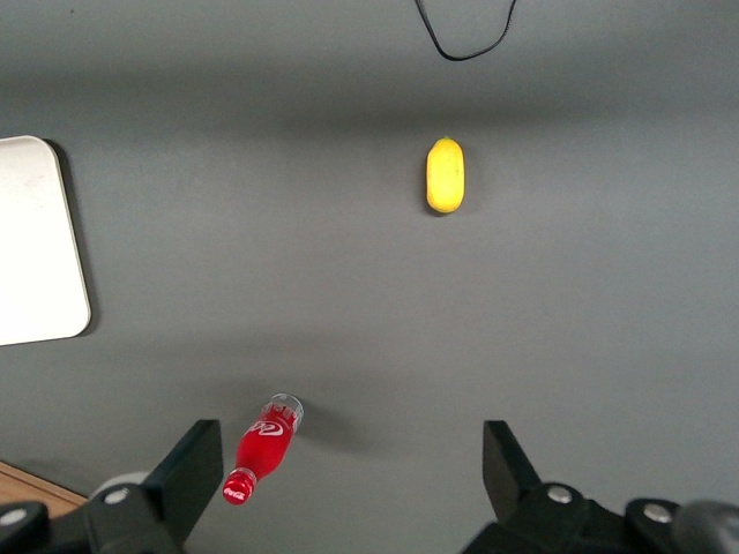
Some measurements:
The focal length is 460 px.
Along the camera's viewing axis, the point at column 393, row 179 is 56.0 centimeters out.
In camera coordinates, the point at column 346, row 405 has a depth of 60.5 centimeters.
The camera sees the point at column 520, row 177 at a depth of 55.4 centimeters.
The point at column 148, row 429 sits 62.2 centimeters from the camera.
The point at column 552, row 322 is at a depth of 58.1 centimeters.
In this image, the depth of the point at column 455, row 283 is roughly 57.6 centimeters.
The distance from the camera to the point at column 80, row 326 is 59.4 centimeters.
